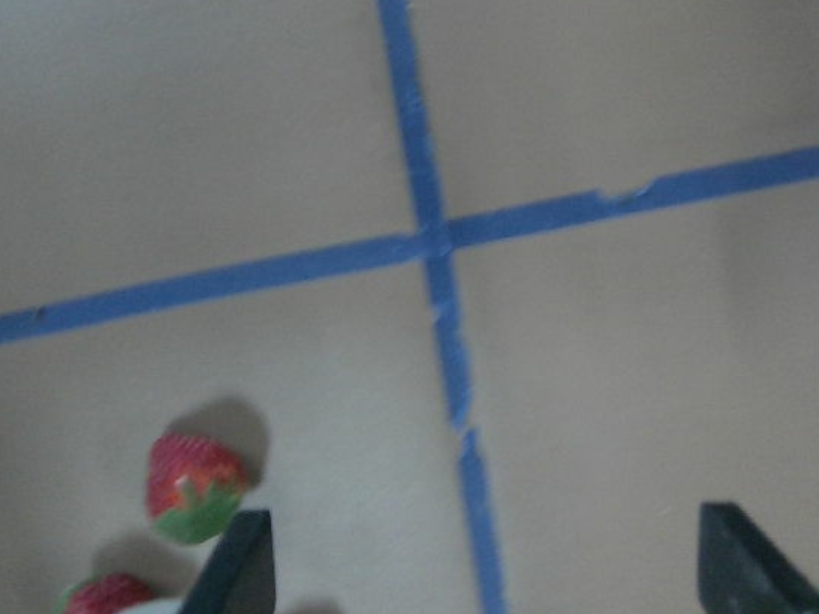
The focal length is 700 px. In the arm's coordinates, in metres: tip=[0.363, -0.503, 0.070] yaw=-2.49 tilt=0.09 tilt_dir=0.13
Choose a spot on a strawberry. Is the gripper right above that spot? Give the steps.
Strawberry: at (196, 477)
Spot straight below the gripper: (484, 428)
Offset right in the picture ≈ -0.093 m
Offset up in the picture ≈ -0.011 m
Picture right, in the arm's axes = (cos(yaw), sin(yaw)) = (cos(-2.49), sin(-2.49)) = (-0.795, -0.606)
Picture up, in the arm's axes = (-sin(yaw), cos(yaw)) = (0.606, -0.795)
Move = offset right · picture right + offset up · picture up = -0.093 · (-0.795, -0.606) + (-0.011) · (0.606, -0.795) = (0.067, 0.065) m
Target = tip + move = (0.363, -0.503) + (0.067, 0.065) = (0.430, -0.438) m
Distance to move = √(0.067² + 0.065²) = 0.093 m
Lined up (within 0.02 m)? 0.093 ≥ 0.02, so no
